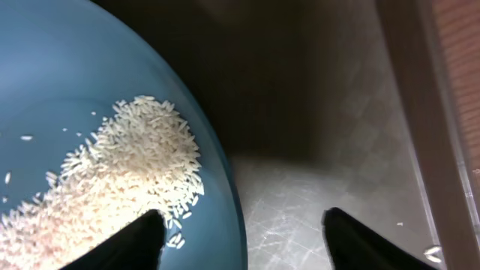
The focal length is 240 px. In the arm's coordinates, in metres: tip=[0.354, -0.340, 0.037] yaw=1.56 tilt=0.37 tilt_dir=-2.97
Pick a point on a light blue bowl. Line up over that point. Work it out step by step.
Light blue bowl: pixel (65, 85)
Going straight down, the gripper lands at: (239, 221)
Error right in the image: about -0.099 m
Error up in the image: about 0.057 m
Image right, in the arm's axes = (cos(yaw), sin(yaw)) = (cos(1.56), sin(1.56)) = (0.011, 1.000)
Image up, in the arm's axes = (-sin(yaw), cos(yaw)) = (-1.000, 0.011)
Move = error right * image right + error up * image up = -0.099 * (0.011, 1.000) + 0.057 * (-1.000, 0.011) = (-0.058, -0.098) m
Goal = tip + move = (0.354, -0.340) + (-0.058, -0.098) = (0.296, -0.438) m
Length of the move = sqrt((-0.058)^2 + (-0.098)^2) = 0.114 m
Lined up already (within 0.02 m)? 0.114 >= 0.02, so no
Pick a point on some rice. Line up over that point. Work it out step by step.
Rice: pixel (129, 175)
Going straight down, the gripper lands at: (239, 221)
Error right in the image: about -0.062 m
Error up in the image: about 0.007 m
Image right, in the arm's axes = (cos(yaw), sin(yaw)) = (cos(1.56), sin(1.56)) = (0.011, 1.000)
Image up, in the arm's axes = (-sin(yaw), cos(yaw)) = (-1.000, 0.011)
Move = error right * image right + error up * image up = -0.062 * (0.011, 1.000) + 0.007 * (-1.000, 0.011) = (-0.008, -0.062) m
Goal = tip + move = (0.354, -0.340) + (-0.008, -0.062) = (0.346, -0.402) m
Length of the move = sqrt((-0.008)^2 + (-0.062)^2) = 0.063 m
Lined up already (within 0.02 m)? 0.063 >= 0.02, so no
